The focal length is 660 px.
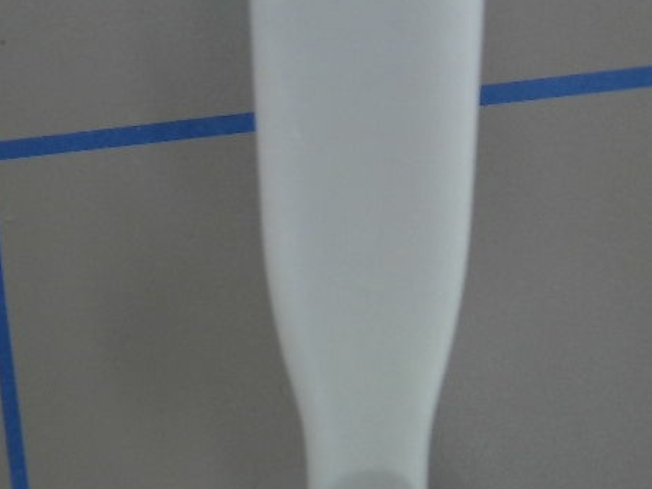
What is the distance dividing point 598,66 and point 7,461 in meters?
0.38

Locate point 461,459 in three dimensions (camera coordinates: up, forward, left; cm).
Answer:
(-11.3, 34.6, -7.0)

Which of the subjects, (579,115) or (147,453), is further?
(147,453)

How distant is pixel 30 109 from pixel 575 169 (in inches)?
11.18

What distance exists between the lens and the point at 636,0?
32.4 cm

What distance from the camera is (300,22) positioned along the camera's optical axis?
166 millimetres

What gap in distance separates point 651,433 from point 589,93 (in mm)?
174

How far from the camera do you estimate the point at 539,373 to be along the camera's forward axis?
34.0 centimetres

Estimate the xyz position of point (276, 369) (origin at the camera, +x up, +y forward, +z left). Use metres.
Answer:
(-0.067, 0.351, 0.026)

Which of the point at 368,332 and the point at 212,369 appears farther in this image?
the point at 212,369

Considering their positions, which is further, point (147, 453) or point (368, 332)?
point (147, 453)

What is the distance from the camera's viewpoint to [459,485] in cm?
34.7

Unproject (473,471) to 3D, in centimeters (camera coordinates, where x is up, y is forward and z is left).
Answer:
(-11.8, 34.6, -7.7)

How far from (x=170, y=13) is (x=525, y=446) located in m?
0.29

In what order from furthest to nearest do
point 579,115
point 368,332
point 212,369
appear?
1. point 212,369
2. point 579,115
3. point 368,332

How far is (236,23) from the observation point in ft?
1.11

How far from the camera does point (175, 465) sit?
1.177 ft

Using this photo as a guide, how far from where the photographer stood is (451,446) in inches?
13.62

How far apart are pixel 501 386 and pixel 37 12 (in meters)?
0.31

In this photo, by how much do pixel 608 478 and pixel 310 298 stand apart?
0.830ft

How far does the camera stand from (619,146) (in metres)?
0.33

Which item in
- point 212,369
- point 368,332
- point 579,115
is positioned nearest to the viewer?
point 368,332

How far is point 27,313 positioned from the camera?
0.36 metres
